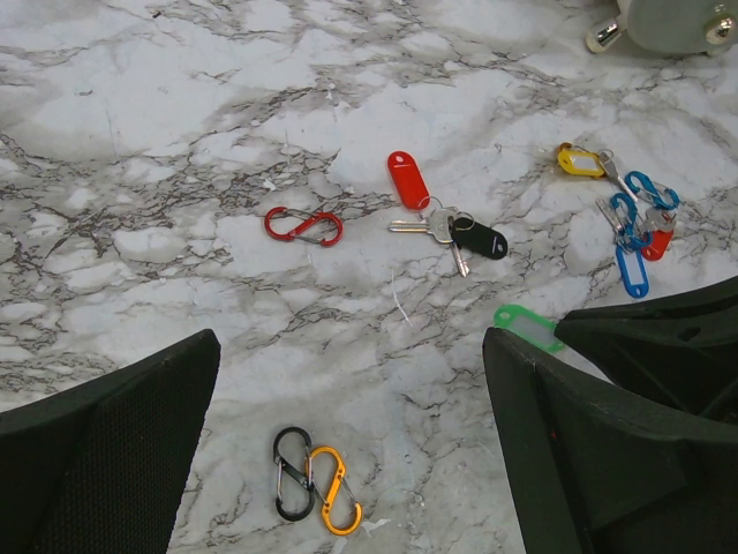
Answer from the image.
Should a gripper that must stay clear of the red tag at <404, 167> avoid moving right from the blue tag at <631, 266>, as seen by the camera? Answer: No.
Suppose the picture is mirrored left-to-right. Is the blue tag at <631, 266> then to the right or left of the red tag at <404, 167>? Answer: Left.
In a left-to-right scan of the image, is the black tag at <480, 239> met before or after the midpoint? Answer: After.
